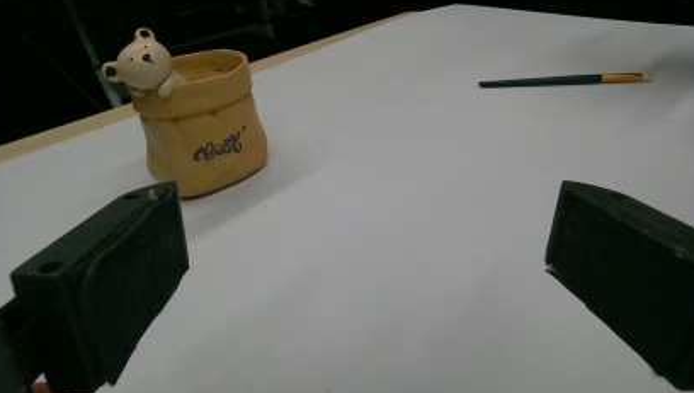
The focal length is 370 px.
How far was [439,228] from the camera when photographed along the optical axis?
0.213 metres

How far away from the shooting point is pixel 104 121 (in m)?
0.408

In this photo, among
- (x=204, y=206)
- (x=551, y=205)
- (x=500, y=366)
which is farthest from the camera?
(x=204, y=206)

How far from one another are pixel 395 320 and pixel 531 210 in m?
0.112

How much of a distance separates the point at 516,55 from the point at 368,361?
0.404 metres

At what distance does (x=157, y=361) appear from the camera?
6.30 inches

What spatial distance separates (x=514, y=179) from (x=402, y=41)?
32.4cm

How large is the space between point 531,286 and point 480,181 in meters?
0.086

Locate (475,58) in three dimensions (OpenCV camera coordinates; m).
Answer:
(0.149, -0.160, 0.427)

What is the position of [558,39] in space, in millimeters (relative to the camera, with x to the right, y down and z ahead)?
(264, -195, 459)

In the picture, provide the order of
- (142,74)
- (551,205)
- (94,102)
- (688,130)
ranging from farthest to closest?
1. (94,102)
2. (688,130)
3. (551,205)
4. (142,74)

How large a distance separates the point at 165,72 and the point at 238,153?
0.223ft

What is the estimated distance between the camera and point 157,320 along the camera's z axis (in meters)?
0.175

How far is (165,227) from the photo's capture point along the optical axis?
0.079 metres

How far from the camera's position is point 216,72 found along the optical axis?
0.269m

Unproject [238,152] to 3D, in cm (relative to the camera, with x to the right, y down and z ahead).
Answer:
(-7.4, -3.0, 25.1)

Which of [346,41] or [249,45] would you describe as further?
[249,45]

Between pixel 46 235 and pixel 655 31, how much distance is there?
65.6 centimetres

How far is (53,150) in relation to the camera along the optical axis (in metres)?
0.327

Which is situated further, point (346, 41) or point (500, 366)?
point (346, 41)

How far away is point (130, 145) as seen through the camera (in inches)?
12.65

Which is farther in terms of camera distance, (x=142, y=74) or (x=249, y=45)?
(x=249, y=45)

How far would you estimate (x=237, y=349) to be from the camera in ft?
0.533
